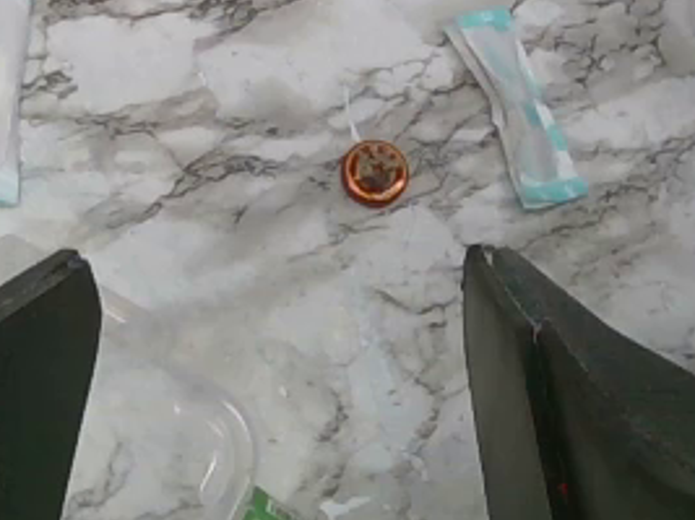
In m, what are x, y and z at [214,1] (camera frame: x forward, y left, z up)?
(0.402, 0.054, 0.104)

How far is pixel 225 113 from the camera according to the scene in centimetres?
39.2

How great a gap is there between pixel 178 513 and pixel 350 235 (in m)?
0.12

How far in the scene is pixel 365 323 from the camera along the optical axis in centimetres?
38.3

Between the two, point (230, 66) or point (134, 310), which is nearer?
point (134, 310)

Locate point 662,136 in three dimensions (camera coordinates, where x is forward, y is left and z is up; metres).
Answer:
(0.428, -0.132, 0.052)

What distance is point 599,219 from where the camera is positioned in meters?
0.41

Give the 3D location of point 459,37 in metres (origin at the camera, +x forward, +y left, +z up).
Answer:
(0.415, -0.046, 0.092)

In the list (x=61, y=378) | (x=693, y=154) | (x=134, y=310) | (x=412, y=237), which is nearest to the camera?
(x=61, y=378)

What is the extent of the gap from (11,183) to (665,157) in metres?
0.26

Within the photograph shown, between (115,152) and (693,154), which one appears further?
(693,154)

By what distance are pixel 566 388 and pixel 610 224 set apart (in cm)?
33.0

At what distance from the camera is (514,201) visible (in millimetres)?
407

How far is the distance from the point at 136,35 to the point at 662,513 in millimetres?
355

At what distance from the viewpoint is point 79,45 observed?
38.6 cm

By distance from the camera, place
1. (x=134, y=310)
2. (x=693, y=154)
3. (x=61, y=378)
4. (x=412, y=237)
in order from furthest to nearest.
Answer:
(x=693, y=154) > (x=412, y=237) > (x=134, y=310) > (x=61, y=378)

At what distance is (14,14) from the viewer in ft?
1.25

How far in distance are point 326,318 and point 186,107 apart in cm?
9.7

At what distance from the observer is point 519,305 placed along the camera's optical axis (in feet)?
0.39

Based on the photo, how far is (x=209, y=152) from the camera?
1.269 ft

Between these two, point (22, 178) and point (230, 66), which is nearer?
point (22, 178)

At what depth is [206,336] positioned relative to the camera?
37.0 cm

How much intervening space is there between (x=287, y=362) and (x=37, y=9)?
0.547 feet
